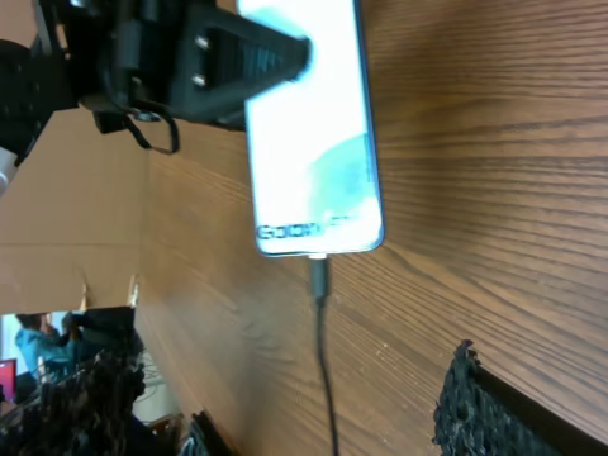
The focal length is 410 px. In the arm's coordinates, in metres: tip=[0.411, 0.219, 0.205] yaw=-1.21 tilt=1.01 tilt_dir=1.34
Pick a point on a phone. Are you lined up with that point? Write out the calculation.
Phone: at (309, 118)
Where the gripper would land, going straight down: (600, 306)
Offset right in the image: about -0.070 m
Offset up in the image: about 0.093 m
Image right, in the arm's axes = (cos(yaw), sin(yaw)) = (cos(-1.21), sin(-1.21)) = (0.353, -0.936)
Image up, in the arm's axes = (-sin(yaw), cos(yaw)) = (0.936, 0.353)
Move = offset right * image right + offset up * image up = -0.070 * (0.353, -0.936) + 0.093 * (0.936, 0.353) = (0.062, 0.098) m
Target = tip + move = (0.411, 0.219) + (0.062, 0.098) = (0.473, 0.317) m
Distance to move = sqrt(0.062^2 + 0.098^2) = 0.116 m
Lined up (within 0.02 m)? 0.116 >= 0.02, so no
